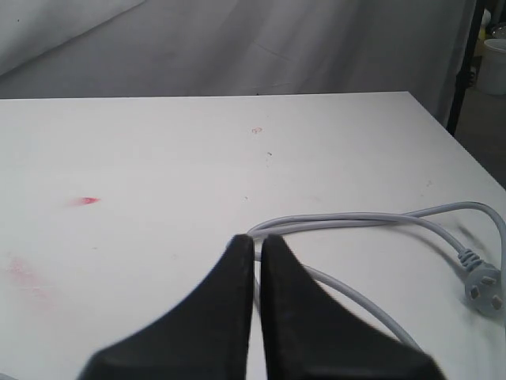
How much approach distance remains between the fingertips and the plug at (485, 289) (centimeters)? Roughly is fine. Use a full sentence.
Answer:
The plug at (485, 289) lies ahead of the gripper tips, along the gripper axis, by 15 cm.
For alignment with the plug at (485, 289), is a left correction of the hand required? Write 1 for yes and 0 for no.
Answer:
0
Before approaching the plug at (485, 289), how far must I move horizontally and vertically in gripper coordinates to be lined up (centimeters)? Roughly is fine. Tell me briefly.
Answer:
Shift 18 cm right and 12 cm down.
